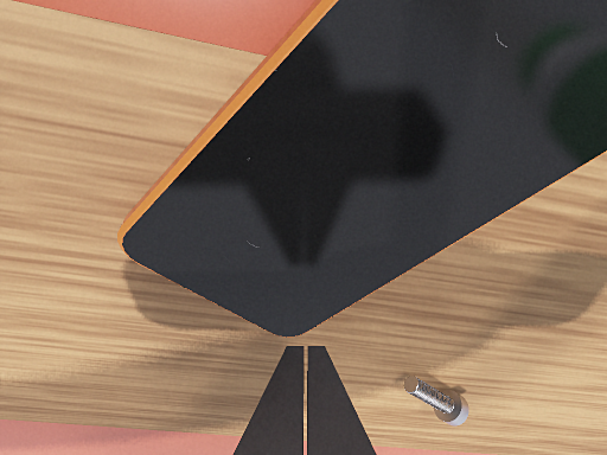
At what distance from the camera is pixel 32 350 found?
0.564 feet

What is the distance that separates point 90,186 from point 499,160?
0.372 ft

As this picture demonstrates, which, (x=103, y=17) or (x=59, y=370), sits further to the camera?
(x=59, y=370)

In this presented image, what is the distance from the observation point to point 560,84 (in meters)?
0.090

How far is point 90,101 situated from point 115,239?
4.8 centimetres

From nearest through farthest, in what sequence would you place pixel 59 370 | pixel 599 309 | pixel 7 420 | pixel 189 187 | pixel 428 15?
pixel 428 15 < pixel 189 187 < pixel 599 309 < pixel 59 370 < pixel 7 420

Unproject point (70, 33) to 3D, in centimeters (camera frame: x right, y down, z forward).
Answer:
(-5.2, -4.3, 8.9)

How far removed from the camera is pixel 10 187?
0.381ft

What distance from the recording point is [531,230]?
0.130 metres

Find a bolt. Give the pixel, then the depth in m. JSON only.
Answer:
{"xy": [445, 403], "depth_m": 0.189}

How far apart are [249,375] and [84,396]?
86 millimetres

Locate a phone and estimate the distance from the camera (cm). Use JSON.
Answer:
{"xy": [374, 151], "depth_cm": 10.0}

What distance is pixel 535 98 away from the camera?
0.302 feet

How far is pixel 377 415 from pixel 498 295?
0.352 feet

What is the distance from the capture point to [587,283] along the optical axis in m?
0.148

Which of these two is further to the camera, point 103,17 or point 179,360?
point 179,360

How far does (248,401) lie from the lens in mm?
206

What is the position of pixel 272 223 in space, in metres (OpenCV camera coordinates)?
(-0.009, -0.001, 0.116)

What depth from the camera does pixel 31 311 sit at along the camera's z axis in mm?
154
